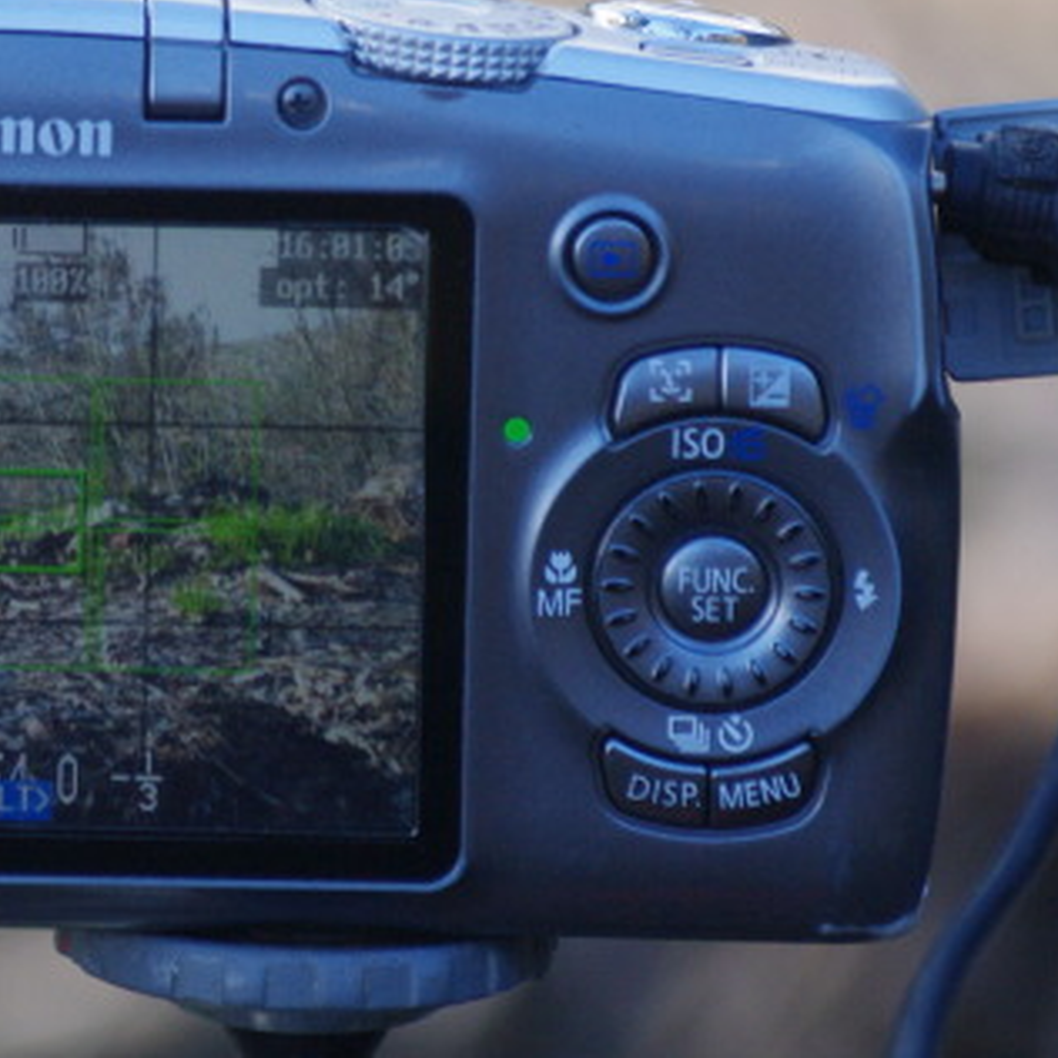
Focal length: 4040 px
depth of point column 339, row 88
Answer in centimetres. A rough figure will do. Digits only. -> 30
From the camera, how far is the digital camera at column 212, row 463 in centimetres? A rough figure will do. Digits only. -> 30
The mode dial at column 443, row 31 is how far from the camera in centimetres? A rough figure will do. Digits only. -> 31
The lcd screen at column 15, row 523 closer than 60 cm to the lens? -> Yes.
